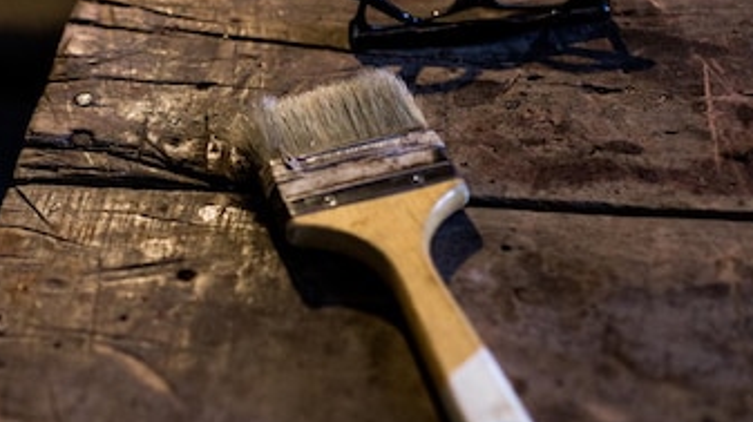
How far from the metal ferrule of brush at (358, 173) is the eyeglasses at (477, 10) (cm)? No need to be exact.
15 centimeters
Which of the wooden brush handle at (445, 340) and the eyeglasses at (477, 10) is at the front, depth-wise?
the wooden brush handle
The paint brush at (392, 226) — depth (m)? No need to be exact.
0.68 meters
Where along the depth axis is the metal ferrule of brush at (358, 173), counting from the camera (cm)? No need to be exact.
70 centimeters
